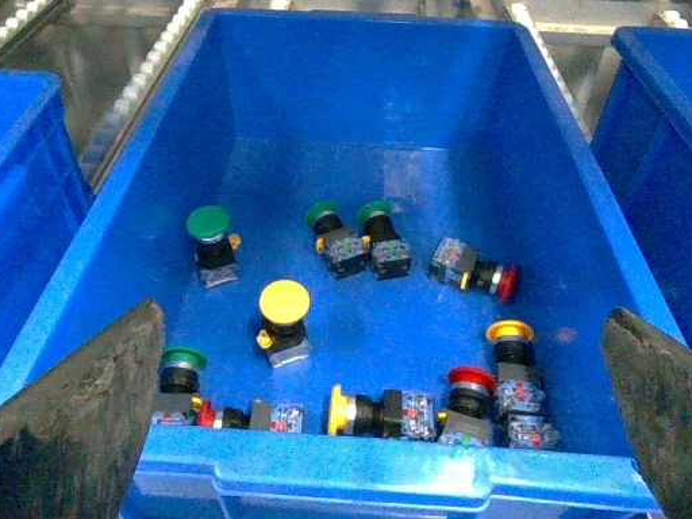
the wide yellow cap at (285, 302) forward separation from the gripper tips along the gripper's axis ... 25.5 centimetres
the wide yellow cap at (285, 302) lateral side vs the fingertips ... left
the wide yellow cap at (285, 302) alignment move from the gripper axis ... 4.3 centimetres to the left, 21.5 centimetres down
